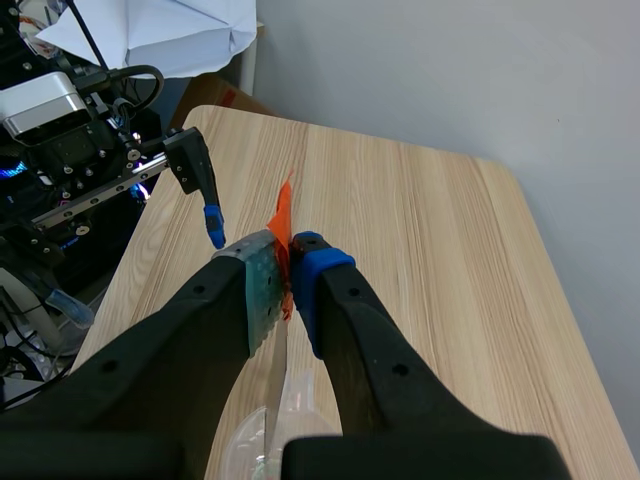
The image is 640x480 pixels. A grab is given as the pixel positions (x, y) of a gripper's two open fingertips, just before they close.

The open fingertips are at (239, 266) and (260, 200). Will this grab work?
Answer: No

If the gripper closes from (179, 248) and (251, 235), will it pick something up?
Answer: Yes

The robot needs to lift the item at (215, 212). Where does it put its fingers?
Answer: [[188, 226], [236, 221]]

